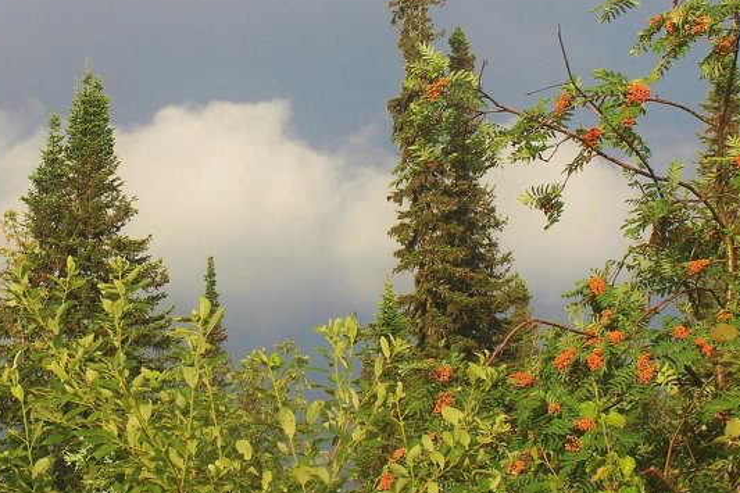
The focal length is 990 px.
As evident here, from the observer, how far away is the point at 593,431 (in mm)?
4364

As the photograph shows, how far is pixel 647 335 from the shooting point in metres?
5.91

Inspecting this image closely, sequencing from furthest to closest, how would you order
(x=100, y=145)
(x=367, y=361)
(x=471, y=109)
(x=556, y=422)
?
(x=100, y=145), (x=471, y=109), (x=556, y=422), (x=367, y=361)

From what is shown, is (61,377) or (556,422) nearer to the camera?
(61,377)

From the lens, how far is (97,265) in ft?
104

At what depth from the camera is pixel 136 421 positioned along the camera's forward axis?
2.91 m

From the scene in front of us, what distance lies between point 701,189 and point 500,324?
86.0ft

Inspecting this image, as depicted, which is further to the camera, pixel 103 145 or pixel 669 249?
pixel 103 145

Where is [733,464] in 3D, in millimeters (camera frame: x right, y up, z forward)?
(1891, -1144, 5716)

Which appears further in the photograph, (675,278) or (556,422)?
(675,278)

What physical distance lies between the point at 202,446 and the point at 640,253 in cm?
421

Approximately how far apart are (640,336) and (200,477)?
137 inches

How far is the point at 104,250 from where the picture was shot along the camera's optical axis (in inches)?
1247

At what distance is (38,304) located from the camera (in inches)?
126

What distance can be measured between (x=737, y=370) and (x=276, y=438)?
2333mm

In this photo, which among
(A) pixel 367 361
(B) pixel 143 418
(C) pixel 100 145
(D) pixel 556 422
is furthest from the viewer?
(C) pixel 100 145

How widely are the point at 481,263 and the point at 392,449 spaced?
91.3 ft

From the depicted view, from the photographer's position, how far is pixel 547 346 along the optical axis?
19.8ft

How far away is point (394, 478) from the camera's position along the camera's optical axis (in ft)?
10.9

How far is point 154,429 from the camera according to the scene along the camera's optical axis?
3.12m

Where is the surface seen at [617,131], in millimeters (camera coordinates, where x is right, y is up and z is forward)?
(1475, 713, 6304)

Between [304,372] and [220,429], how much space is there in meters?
0.38

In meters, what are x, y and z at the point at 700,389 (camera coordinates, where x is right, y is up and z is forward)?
(1.84, -0.80, 6.07)
